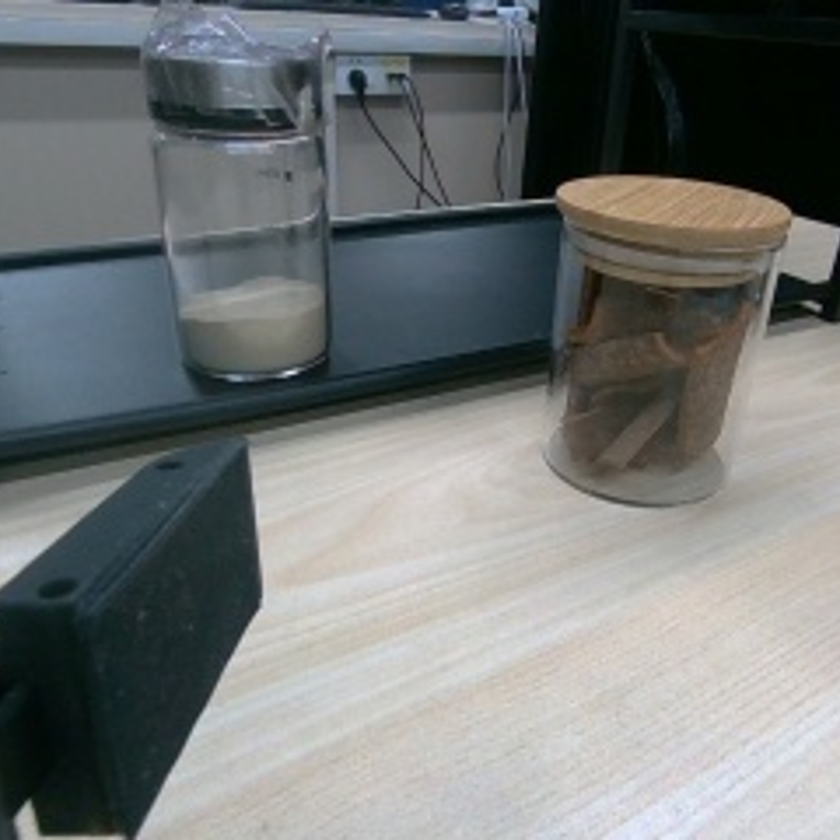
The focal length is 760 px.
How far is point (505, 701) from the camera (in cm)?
16.6
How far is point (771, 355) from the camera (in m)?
0.352
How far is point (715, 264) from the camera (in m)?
0.201
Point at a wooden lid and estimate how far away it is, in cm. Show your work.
Pixel: (673, 215)
Edge pixels: (557, 201), (790, 227)
Size in pixels = √((790 − 557)² + (227 − 201)²) = 234 px
Real size ≈ 6.3 cm
Distance from the camera = focal length × real size / size in pixels = 760 × 6.3 / 234 = 20.5 cm
